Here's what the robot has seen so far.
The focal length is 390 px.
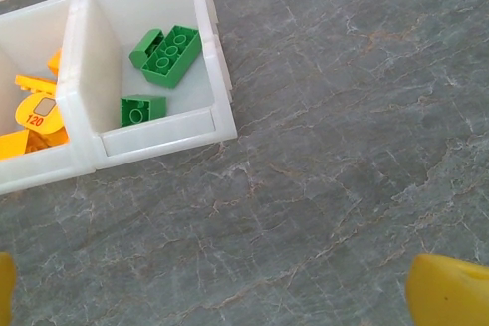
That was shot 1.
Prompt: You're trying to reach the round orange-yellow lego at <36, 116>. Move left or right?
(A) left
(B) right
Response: A

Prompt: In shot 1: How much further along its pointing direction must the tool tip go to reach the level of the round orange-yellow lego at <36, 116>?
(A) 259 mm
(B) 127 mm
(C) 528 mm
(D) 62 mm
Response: A

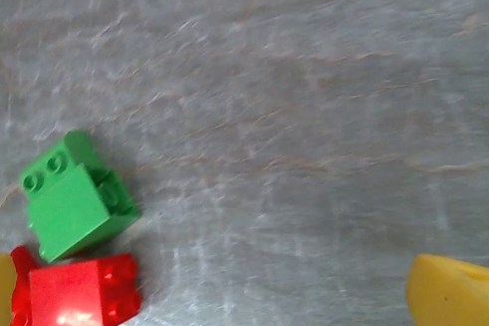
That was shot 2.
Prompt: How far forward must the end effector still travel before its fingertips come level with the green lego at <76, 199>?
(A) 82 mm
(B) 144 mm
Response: A

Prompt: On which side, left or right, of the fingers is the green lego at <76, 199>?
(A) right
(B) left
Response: B

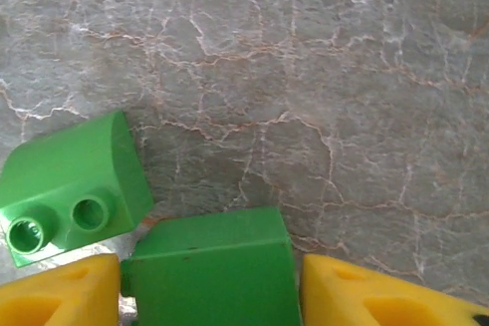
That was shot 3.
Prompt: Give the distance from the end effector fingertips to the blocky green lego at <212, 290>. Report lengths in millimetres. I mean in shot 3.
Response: 5 mm

